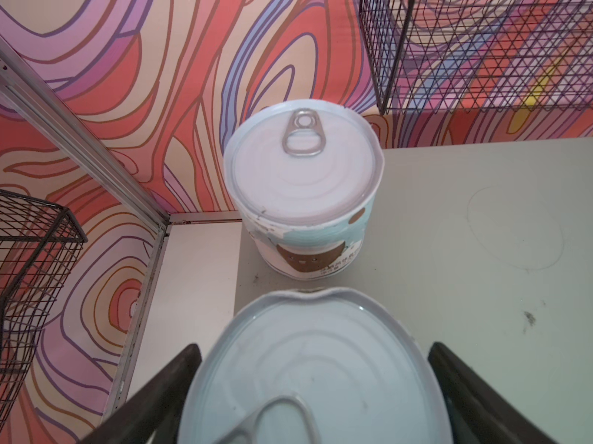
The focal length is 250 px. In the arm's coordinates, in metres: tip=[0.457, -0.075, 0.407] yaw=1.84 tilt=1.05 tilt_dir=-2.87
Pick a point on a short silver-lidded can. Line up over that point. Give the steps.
Short silver-lidded can: at (310, 380)
Going straight down, the gripper lands at: (312, 361)
Error right in the picture ~ -0.001 m
Error up in the picture ~ -0.007 m
Picture right, in the arm's axes = (cos(yaw), sin(yaw)) = (cos(1.84), sin(1.84)) = (-0.266, 0.964)
Picture up, in the arm's axes = (-sin(yaw), cos(yaw)) = (-0.964, -0.266)
Move = error right * picture right + error up * picture up = -0.001 * (-0.266, 0.964) + (-0.007) * (-0.964, -0.266) = (0.007, 0.001) m
Goal = tip + move = (0.457, -0.075) + (0.007, 0.001) = (0.464, -0.074) m
Length of the move = sqrt(0.007**2 + 0.001**2) = 0.007 m
Lined up before the move (within 0.02 m)? 0.007 < 0.02, so yes
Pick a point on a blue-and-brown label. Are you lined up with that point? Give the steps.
Blue-and-brown label: at (312, 256)
Going straight down, the gripper lands at: (312, 361)
Error right in the picture ~ 0.000 m
Error up in the picture ~ 0.044 m
Picture right, in the arm's axes = (cos(yaw), sin(yaw)) = (cos(1.84), sin(1.84)) = (-0.266, 0.964)
Picture up, in the arm's axes = (-sin(yaw), cos(yaw)) = (-0.964, -0.266)
Move = error right * picture right + error up * picture up = 0.000 * (-0.266, 0.964) + 0.044 * (-0.964, -0.266) = (-0.042, -0.012) m
Goal = tip + move = (0.457, -0.075) + (-0.042, -0.012) = (0.415, -0.087) m
Length of the move = sqrt((-0.042)**2 + (-0.012)**2) = 0.044 m
Lined up (within 0.02 m)? 0.044 >= 0.02, so no
